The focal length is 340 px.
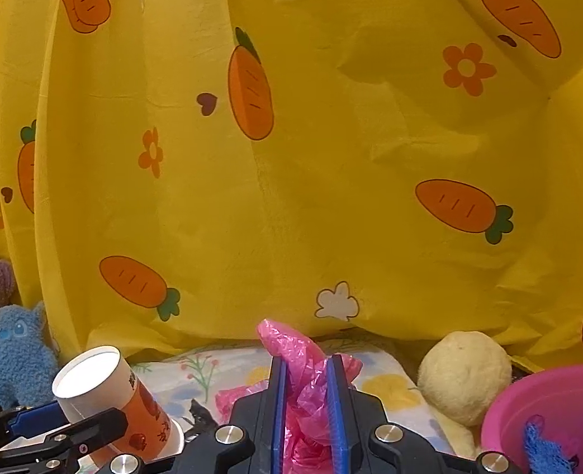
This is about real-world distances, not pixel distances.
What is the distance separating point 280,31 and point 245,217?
1.004ft

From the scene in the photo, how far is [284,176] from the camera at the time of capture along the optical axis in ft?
1.437

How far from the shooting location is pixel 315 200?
46.3cm

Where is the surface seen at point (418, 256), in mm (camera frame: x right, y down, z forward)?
(201, 27, 522)

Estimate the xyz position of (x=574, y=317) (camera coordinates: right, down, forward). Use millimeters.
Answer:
(442, 107, 395)

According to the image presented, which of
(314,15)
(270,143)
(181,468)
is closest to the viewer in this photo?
(181,468)

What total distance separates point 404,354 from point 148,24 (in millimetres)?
665

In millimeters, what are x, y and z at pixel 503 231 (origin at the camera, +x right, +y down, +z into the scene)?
(344, -20, 490)

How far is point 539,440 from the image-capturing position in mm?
242

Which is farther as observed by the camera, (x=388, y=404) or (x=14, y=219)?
(x=14, y=219)

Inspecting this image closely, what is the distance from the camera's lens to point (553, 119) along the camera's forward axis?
0.410 meters

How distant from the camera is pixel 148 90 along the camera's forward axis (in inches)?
19.08

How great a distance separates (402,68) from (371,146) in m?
0.137

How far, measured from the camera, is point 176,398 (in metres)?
0.455

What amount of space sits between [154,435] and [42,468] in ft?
0.316

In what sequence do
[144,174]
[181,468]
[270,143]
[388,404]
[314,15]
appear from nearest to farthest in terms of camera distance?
[181,468], [388,404], [270,143], [314,15], [144,174]

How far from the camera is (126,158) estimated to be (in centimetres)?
54.1

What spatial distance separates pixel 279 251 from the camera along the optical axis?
1.479 feet

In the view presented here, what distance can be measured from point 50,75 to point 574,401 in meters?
0.843

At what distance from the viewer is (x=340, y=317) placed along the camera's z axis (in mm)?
473

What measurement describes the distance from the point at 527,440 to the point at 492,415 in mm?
88

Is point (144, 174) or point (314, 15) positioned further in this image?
point (144, 174)

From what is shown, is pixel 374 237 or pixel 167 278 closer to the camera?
pixel 374 237
